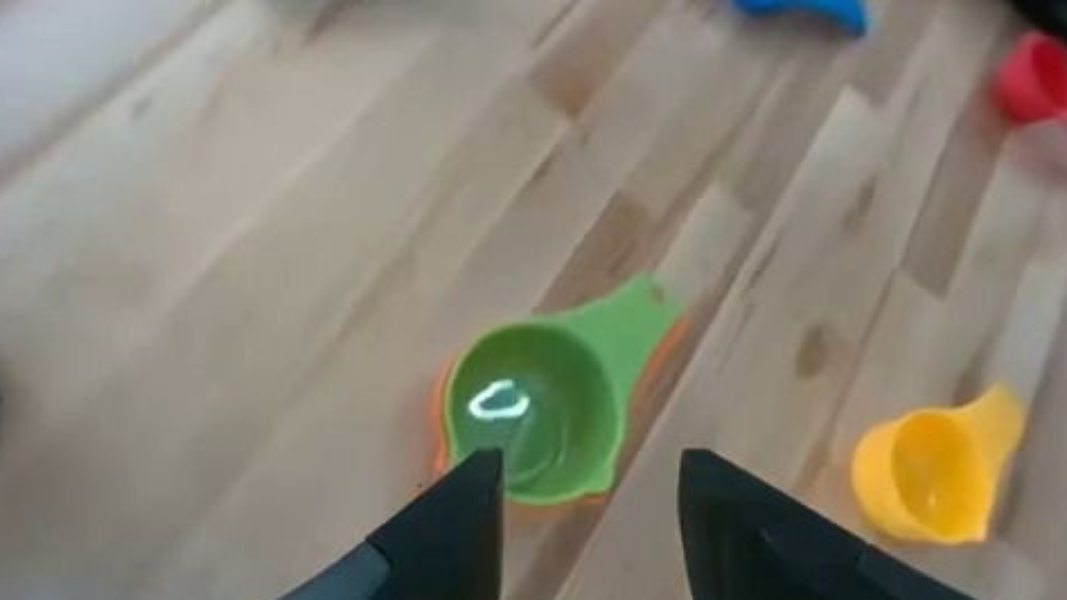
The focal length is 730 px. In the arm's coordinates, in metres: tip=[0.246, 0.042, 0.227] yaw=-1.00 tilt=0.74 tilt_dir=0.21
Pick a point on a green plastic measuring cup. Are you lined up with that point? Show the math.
Green plastic measuring cup: pixel (538, 389)
Where the gripper would land if it went straight down: (393, 568)
Gap right in the image: about 0.057 m
Gap up in the image: about 0.079 m
Image right, in the arm's axes = (cos(yaw), sin(yaw)) = (cos(-1.00), sin(-1.00)) = (0.540, -0.841)
Image up, in the arm's axes = (-sin(yaw), cos(yaw)) = (0.841, 0.540)
Move = gap right * image right + gap up * image up = 0.057 * (0.540, -0.841) + 0.079 * (0.841, 0.540) = (0.097, -0.005) m
New position = tip + move = (0.246, 0.042) + (0.097, -0.005) = (0.343, 0.037) m
Length of the move = sqrt(0.097^2 + (-0.005)^2) = 0.097 m
Lined up (within 0.02 m)? 0.097 >= 0.02, so no
